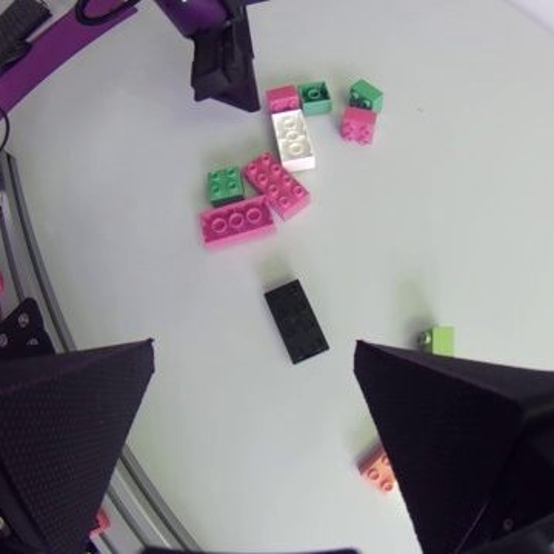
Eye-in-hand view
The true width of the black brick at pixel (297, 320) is 32 millimetres.
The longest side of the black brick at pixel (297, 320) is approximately 66 millimetres.
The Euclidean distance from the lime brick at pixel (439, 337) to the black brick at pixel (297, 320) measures 114 millimetres.
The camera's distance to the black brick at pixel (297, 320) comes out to 275 millimetres.
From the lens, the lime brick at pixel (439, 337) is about 239 millimetres away.
